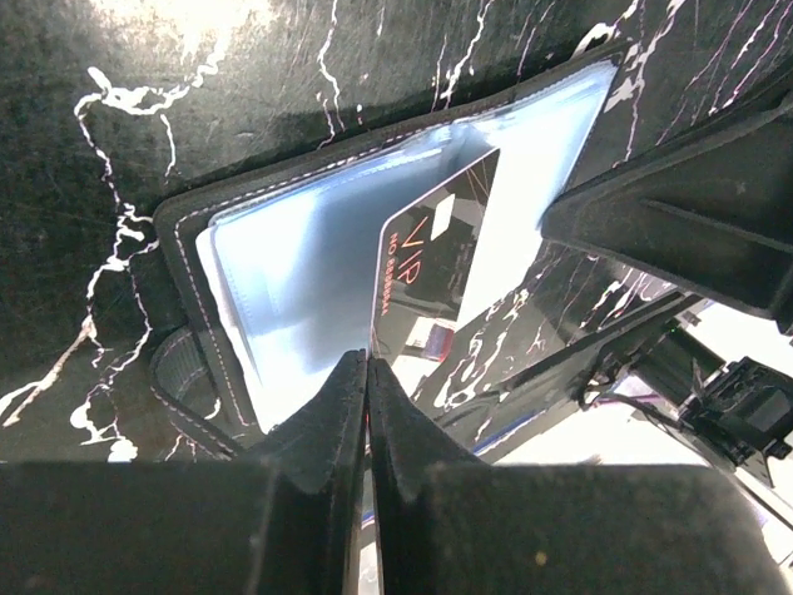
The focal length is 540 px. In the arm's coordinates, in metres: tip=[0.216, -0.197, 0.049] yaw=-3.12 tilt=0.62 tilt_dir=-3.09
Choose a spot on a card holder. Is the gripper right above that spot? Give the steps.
Card holder: at (271, 234)
Where the gripper would land: (313, 303)
Offset right in the image ~ -0.010 m
Offset up in the image ~ 0.034 m
Image right, in the arm's axes = (cos(yaw), sin(yaw)) = (cos(-3.12), sin(-3.12)) = (-1.000, -0.022)
Image up, in the arm's axes = (-sin(yaw), cos(yaw)) = (0.022, -1.000)
Move = offset right * image right + offset up * image up = -0.010 * (-1.000, -0.022) + 0.034 * (0.022, -1.000) = (0.011, -0.034) m
Target = tip + move = (0.216, -0.197) + (0.011, -0.034) = (0.227, -0.231) m
Distance to move = sqrt(0.011**2 + (-0.034)**2) = 0.036 m
Lined up (within 0.02 m)? 0.036 >= 0.02, so no
